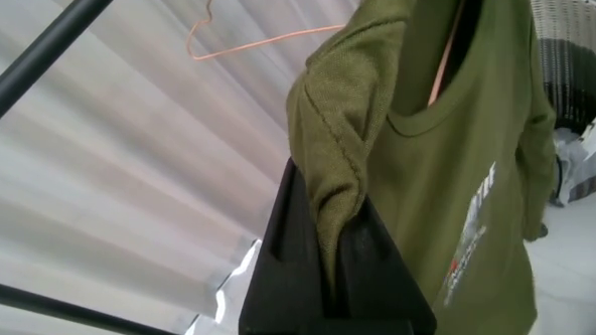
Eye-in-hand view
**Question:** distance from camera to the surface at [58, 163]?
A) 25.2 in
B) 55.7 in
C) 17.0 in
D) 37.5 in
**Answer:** D

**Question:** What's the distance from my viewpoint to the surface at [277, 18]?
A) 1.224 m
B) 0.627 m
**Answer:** A

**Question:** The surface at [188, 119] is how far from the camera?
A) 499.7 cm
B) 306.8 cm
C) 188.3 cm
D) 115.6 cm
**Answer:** D

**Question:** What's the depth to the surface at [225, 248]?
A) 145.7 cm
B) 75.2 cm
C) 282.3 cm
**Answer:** A

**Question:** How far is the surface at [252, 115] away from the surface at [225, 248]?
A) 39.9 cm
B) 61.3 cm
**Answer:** B

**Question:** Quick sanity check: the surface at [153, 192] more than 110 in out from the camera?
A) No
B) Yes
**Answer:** A

